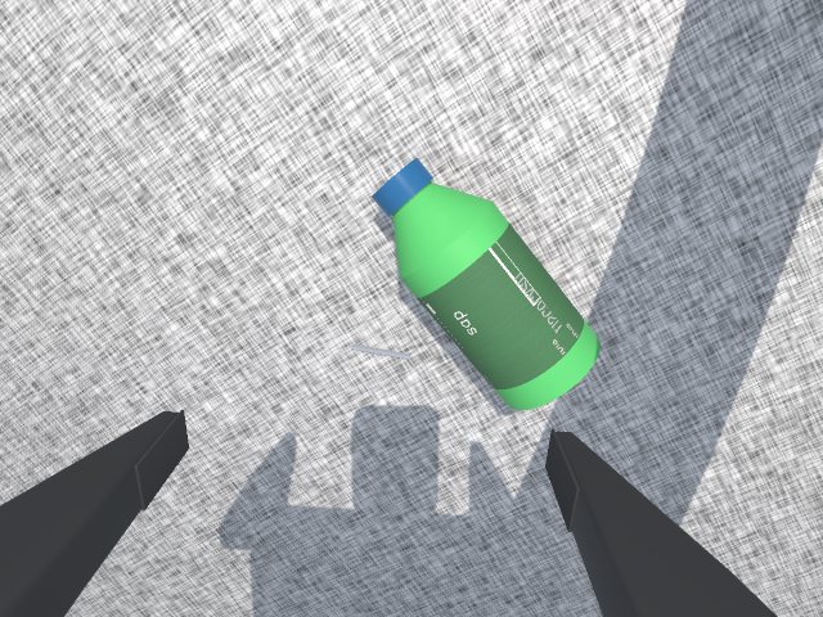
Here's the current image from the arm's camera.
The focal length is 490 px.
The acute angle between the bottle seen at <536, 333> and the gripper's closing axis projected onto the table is 47 deg.
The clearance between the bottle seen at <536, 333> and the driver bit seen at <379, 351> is 1.6 in.
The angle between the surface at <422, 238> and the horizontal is 36 deg.
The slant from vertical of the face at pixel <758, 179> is 90 deg.
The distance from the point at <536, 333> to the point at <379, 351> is 4.2 in.
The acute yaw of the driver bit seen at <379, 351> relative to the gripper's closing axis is 6 deg.
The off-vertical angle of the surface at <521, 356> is 83 deg.
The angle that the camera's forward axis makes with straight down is 17 deg.
